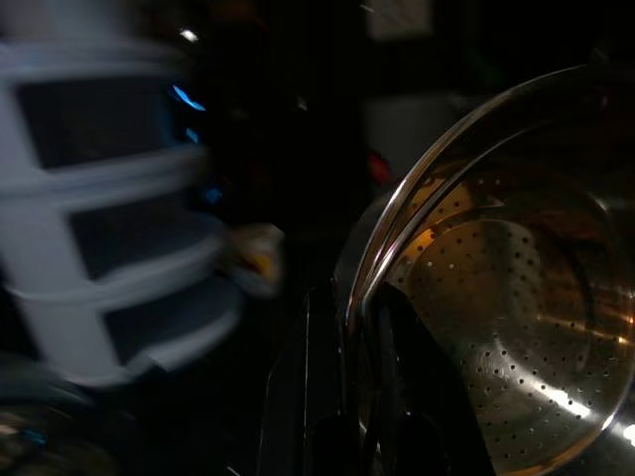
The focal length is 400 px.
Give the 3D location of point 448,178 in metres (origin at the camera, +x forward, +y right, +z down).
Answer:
(0.095, 0.031, -0.012)

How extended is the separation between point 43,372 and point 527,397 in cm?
48.3

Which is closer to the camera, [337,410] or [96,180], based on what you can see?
[337,410]

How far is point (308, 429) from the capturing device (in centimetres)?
6.3

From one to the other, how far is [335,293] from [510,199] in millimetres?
89

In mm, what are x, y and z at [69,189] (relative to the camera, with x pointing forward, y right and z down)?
(363, -226, -35)

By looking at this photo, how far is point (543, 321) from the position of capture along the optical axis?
0.516ft

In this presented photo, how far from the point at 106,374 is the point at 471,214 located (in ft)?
1.369

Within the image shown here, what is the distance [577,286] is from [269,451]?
0.145m

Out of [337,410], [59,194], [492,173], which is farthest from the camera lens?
[59,194]

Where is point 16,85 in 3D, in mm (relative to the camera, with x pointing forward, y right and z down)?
(336, -254, -120)

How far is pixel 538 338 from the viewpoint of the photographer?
157 mm

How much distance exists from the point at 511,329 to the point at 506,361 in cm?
1.3

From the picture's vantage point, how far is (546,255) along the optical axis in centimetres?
15.4

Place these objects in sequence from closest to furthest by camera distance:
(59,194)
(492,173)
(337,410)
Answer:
(337,410)
(492,173)
(59,194)

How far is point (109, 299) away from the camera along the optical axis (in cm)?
40.0

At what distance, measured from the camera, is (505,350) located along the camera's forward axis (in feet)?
0.512

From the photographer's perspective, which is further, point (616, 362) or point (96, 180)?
point (96, 180)

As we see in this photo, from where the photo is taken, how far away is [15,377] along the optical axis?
42.7 centimetres

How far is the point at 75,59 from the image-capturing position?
36.3 cm

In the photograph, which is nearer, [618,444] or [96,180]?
[618,444]

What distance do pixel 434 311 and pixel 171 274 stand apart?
0.357 meters

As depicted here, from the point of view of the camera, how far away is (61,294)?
1.274 feet
